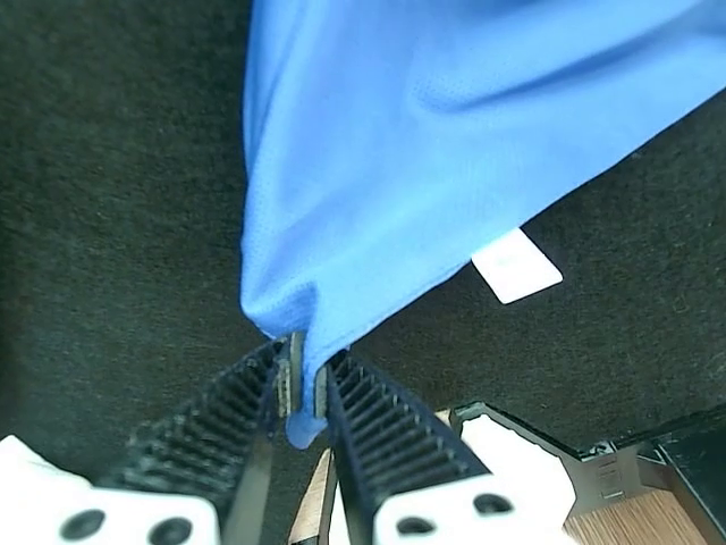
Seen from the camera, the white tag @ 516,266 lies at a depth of 7.4 inches.
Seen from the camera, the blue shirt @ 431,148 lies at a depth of 5.6 inches.
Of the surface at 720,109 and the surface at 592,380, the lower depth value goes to the surface at 720,109.
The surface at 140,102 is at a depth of 5.8 inches.
